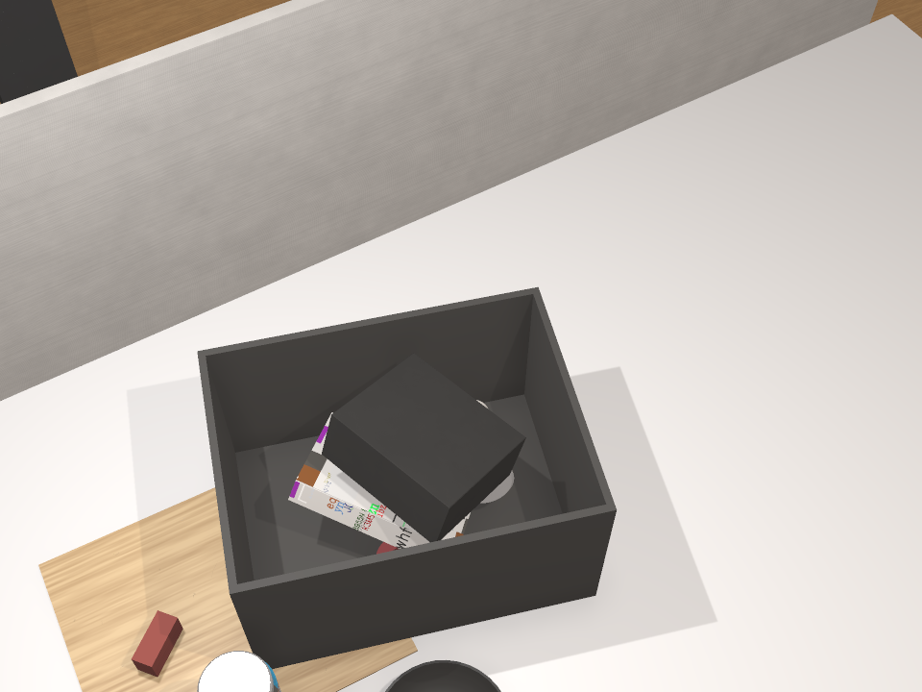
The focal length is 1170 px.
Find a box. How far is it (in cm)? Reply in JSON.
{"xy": [422, 447], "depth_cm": 126.1}
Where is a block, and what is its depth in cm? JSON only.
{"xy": [157, 643], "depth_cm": 131.2}
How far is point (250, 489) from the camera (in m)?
1.459
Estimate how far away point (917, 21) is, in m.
3.432
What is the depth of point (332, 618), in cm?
125.5
